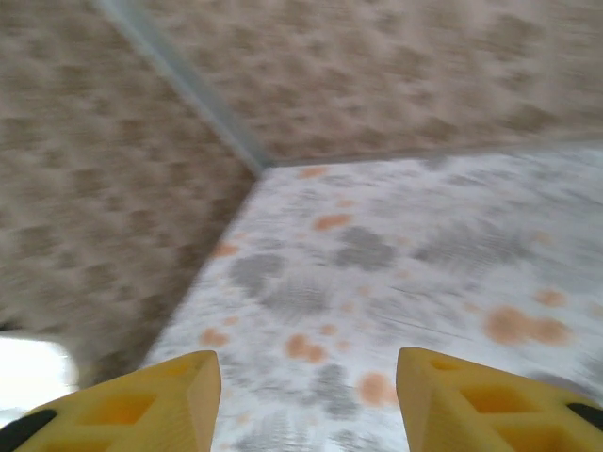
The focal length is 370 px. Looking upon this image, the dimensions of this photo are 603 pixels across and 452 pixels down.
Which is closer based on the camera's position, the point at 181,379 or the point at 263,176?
the point at 181,379

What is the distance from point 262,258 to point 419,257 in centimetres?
32.8

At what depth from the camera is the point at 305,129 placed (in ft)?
2.697

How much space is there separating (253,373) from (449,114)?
523 mm

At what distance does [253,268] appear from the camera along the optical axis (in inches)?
29.00

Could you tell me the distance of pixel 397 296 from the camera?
0.514m

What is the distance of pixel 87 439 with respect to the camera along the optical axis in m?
0.058

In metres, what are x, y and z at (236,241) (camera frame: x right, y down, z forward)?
(-0.152, 0.036, 0.834)

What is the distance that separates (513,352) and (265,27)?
614 mm

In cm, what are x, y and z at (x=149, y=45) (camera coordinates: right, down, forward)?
(-33.2, -38.6, 78.1)

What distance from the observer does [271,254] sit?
0.732 metres

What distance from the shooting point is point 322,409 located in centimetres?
47.8

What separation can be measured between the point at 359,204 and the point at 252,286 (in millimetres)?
256

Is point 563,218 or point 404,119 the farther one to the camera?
point 404,119

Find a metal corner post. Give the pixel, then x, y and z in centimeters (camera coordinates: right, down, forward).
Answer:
[189,89], at (-26.6, -31.5, 85.0)

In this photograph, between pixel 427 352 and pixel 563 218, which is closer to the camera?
pixel 427 352

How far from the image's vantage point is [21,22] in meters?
0.639

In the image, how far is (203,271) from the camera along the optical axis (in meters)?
0.841
